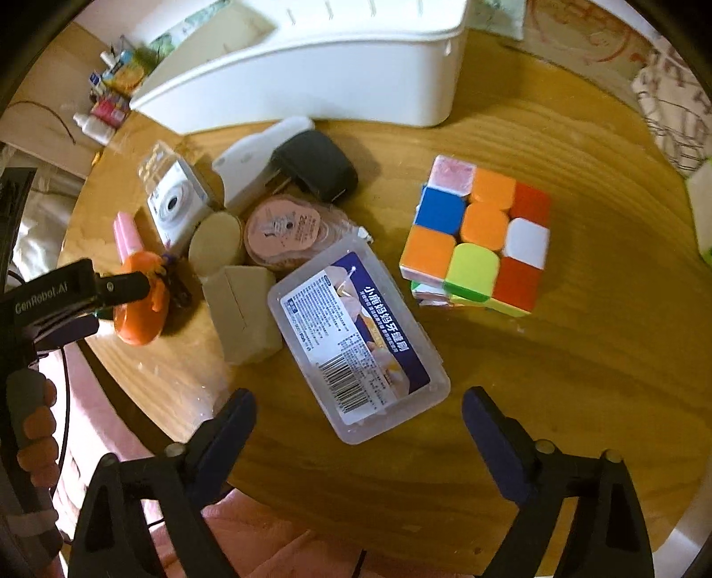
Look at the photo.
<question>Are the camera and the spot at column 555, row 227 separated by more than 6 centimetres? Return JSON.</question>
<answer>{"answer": true}</answer>
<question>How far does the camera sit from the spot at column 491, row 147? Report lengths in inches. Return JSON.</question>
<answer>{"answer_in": 5.8}</answer>
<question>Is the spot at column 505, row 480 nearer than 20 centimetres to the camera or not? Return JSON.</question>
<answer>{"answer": true}</answer>
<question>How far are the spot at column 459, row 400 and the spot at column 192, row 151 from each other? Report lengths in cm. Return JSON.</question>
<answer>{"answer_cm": 32.2}</answer>
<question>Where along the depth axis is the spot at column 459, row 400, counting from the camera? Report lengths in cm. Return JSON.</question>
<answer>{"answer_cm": 14.1}</answer>
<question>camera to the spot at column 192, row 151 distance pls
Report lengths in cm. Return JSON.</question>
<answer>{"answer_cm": 20.8}</answer>
